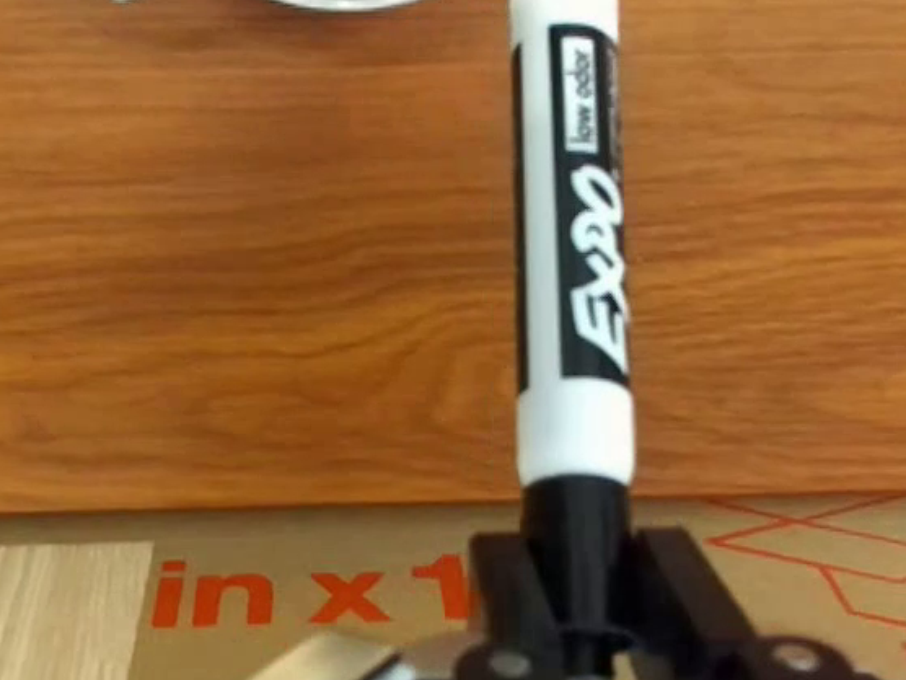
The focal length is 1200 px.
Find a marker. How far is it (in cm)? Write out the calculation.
Location: (574, 393)
Edges: (518, 316), (627, 314)
Span in the image = √((627 − 518)² + (316 − 314)²) = 109 px
Physical span ≈ 1.6 cm
Depth = focal length × physical span ÷ span in the image = 1200 × 1.6 ÷ 109 = 17.6 cm
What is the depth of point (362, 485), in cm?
36.8
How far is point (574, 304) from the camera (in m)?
0.172
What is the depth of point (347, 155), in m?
0.320
